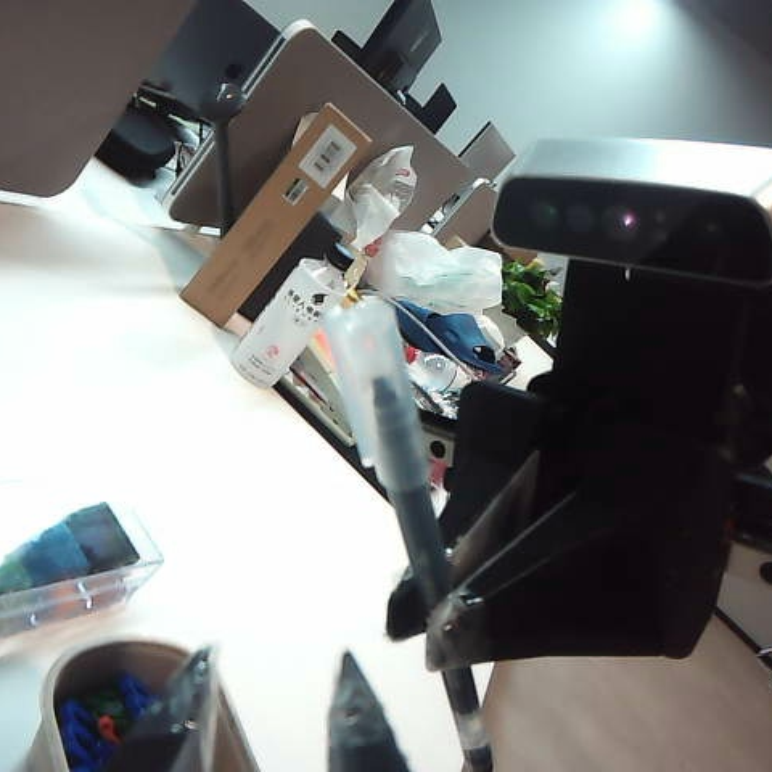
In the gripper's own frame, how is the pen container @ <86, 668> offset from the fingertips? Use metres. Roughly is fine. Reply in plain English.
The hand-frame displacement from the fingertips to the pen container @ <86, 668> is 0.13 metres to the left, 0.23 metres down and 0.19 metres forward.
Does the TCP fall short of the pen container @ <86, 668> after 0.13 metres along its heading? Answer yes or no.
Yes.
